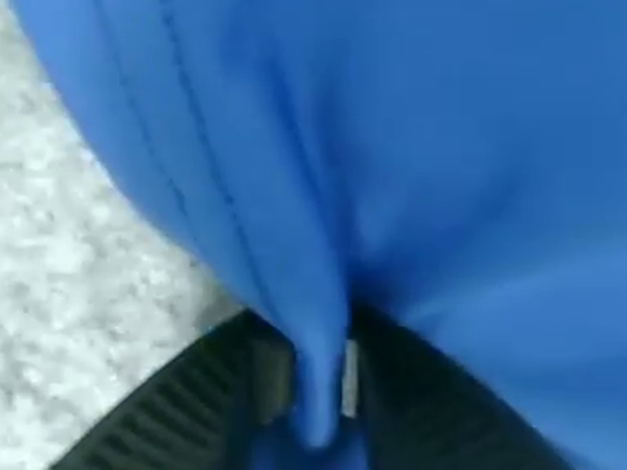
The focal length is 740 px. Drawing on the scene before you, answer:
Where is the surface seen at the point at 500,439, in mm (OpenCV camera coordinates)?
(24, 26, 94)

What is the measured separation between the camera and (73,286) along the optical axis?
126 millimetres

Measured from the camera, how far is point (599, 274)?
0.120 metres

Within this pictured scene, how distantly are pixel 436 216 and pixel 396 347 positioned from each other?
0.84 inches

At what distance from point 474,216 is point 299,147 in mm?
30

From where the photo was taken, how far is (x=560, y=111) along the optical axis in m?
0.109

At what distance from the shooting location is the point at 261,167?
4.39 inches

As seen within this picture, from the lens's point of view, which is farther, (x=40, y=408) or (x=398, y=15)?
(x=40, y=408)

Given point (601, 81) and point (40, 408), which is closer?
point (601, 81)

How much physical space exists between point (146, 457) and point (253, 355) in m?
0.025

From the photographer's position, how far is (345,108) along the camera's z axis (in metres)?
0.110

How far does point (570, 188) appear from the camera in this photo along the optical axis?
11.4 cm

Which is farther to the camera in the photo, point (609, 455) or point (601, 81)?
point (609, 455)

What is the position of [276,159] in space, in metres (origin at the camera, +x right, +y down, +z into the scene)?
(-0.006, -0.011, 0.111)

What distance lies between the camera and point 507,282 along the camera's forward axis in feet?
0.402

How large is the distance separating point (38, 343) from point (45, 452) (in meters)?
0.023

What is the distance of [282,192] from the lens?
11.3 cm

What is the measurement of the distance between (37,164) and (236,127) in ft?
0.107

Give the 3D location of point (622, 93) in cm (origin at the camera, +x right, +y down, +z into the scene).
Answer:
(4.6, -2.1, 10.7)

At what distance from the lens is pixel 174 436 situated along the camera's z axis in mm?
99

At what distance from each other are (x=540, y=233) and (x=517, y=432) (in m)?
0.035
